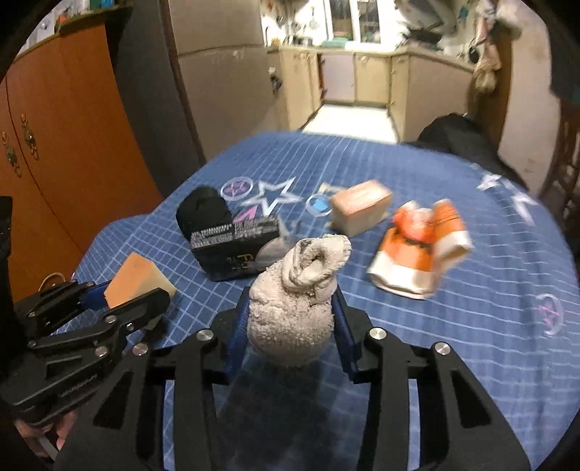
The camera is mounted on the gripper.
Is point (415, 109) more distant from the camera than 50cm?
Yes.
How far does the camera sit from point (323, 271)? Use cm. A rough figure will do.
9
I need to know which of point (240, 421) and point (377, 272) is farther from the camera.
point (377, 272)
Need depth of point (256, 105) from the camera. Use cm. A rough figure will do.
91
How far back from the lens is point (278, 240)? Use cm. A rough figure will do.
14
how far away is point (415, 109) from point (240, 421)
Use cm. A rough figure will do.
158
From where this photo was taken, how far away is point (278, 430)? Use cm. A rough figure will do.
9
